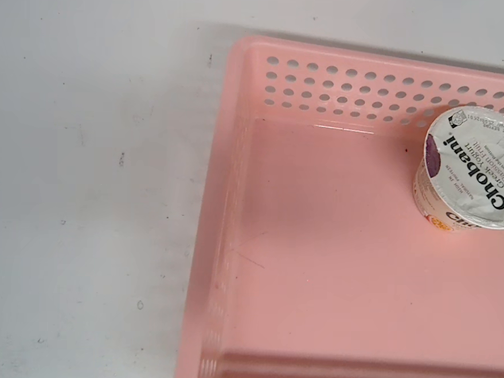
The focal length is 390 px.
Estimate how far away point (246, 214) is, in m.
0.305
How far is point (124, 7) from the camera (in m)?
0.368
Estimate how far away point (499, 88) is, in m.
0.294
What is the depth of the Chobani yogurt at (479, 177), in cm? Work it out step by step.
Physical size ≈ 9.3 cm
Endpoints: (479, 107), (479, 228)
Size in pixels = 228 - 107 = 121 px
Depth = focal length · physical size / size in pixels = 390 · 9.3 / 121 = 30.0 cm
